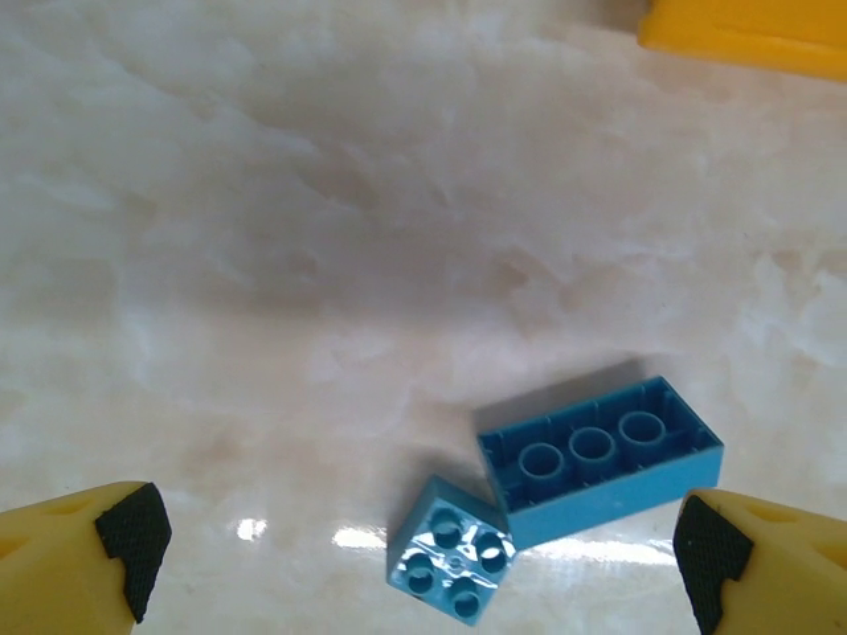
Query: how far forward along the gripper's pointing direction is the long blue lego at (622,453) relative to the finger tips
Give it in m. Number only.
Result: 0.055
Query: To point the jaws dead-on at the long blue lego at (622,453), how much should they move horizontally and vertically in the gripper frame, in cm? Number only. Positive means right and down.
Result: (+6.2, +3.3)
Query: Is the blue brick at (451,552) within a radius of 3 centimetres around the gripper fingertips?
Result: no
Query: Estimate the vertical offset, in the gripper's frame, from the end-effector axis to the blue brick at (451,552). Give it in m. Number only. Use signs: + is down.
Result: +0.060
